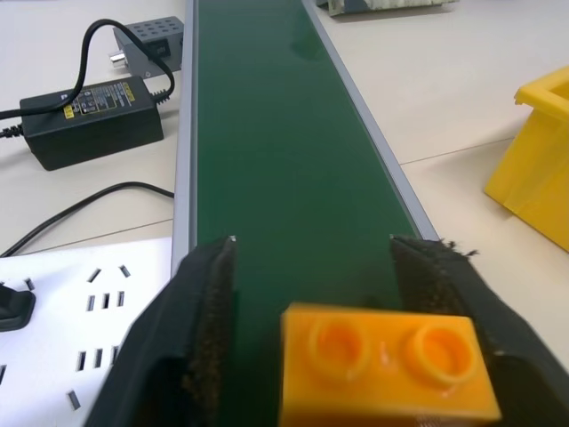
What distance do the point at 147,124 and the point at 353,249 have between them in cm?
20.3

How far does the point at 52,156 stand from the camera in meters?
0.243

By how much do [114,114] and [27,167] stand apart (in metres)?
0.076

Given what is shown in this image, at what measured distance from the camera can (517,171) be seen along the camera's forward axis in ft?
0.702

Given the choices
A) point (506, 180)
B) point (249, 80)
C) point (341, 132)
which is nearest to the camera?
point (341, 132)

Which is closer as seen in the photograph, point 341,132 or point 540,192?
point 341,132

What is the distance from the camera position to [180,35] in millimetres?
324

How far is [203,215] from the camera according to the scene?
0.132 metres

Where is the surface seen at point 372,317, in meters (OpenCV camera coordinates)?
(0.017, 0.020, 0.068)

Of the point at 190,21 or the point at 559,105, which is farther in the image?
the point at 190,21

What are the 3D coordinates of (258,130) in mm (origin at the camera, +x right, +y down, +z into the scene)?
(-13, -40, 168)

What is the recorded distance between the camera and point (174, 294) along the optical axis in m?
0.071

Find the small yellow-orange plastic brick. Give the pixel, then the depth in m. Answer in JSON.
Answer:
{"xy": [386, 362], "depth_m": 0.063}

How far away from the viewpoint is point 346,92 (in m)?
0.194

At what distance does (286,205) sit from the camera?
0.137 meters

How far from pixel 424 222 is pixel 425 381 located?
0.085 m

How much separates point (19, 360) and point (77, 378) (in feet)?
0.088

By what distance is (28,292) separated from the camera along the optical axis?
157mm
